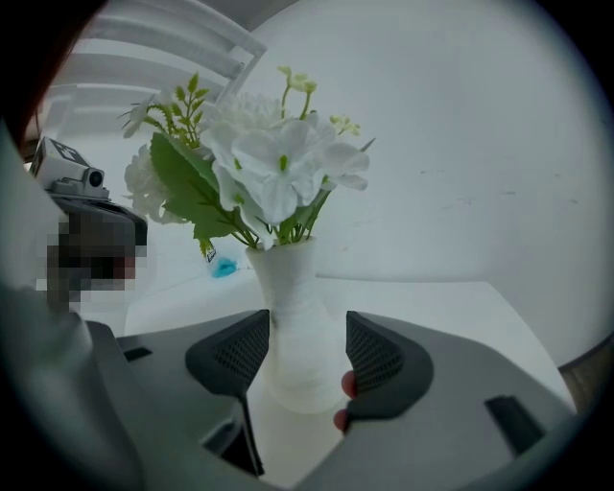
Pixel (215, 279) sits 62.5 centimetres from the camera.
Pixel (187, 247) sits 63.7 centimetres from the camera.
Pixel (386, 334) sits 6.3 centimetres from the camera.
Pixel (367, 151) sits 36.1 centimetres from the camera.
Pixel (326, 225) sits 47.9 centimetres from the camera.
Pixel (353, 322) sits 9.0 centimetres from the camera.
